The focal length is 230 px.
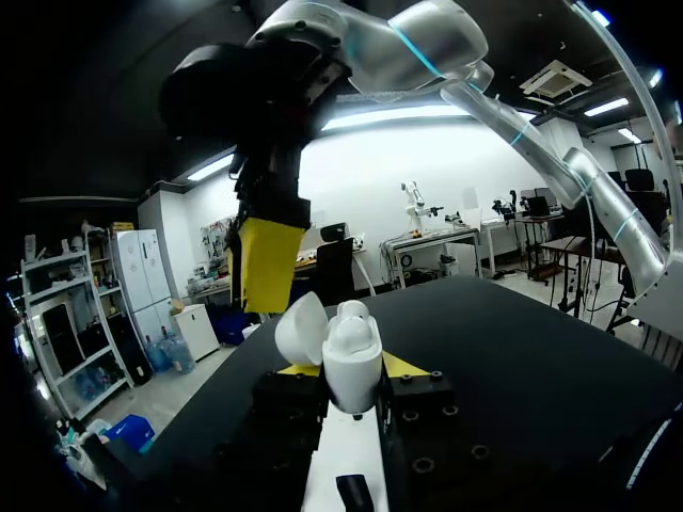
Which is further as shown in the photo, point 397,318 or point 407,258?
point 407,258

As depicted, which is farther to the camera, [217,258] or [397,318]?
[217,258]

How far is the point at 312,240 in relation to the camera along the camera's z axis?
3058mm

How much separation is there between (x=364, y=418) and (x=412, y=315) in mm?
305

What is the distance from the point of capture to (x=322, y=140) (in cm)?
291.0

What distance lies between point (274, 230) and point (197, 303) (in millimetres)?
3643

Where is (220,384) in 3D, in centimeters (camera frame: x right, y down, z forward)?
(-26.2, 22.2, 33.1)

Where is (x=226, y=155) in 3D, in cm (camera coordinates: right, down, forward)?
(-180.3, -156.9, 244.4)

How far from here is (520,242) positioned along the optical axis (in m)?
2.943

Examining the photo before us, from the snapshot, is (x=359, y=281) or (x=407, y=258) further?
(x=359, y=281)

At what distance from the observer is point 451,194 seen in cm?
289.9

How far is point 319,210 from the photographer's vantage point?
3.012m

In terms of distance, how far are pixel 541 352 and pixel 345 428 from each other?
0.278 metres

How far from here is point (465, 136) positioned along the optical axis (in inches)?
109.56

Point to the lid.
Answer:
(300, 328)

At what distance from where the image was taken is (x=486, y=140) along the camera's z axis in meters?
2.767

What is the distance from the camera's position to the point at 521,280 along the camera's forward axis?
7.496 feet

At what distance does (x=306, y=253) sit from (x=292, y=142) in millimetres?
2993

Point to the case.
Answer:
(352, 357)
